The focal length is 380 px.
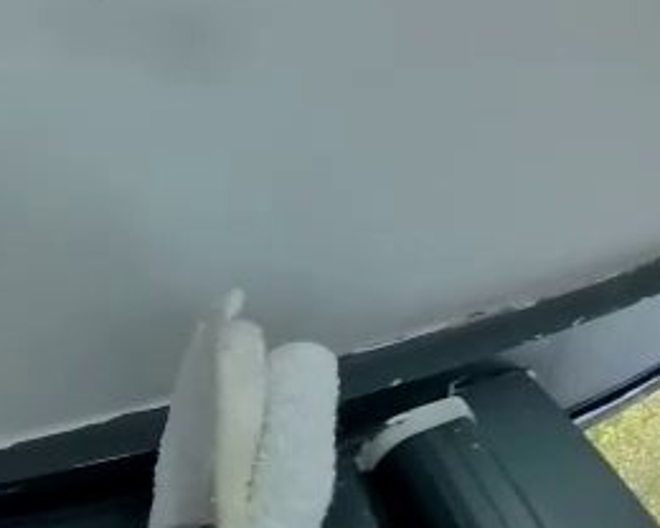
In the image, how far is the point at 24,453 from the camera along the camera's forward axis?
0.13 m

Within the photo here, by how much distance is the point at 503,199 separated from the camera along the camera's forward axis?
0.18 m

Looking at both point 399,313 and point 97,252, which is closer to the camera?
point 97,252

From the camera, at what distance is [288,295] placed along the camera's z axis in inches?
6.42

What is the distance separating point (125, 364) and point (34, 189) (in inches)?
3.19

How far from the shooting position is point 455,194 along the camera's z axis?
0.573 ft

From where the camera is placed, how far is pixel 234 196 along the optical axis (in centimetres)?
14.4

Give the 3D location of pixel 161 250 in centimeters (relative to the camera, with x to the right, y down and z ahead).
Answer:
(-6.5, -0.7, 14.0)

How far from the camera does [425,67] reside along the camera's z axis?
153 millimetres

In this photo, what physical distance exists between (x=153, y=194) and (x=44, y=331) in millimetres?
75

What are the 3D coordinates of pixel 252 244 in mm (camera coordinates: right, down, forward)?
(-30, -8, 152)

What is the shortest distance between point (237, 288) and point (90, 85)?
0.09 meters

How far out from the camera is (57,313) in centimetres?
13.1

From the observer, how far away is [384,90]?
0.494ft

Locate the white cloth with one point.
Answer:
[265, 442]

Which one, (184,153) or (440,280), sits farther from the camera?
(440,280)

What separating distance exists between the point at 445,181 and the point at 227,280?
4.07 inches
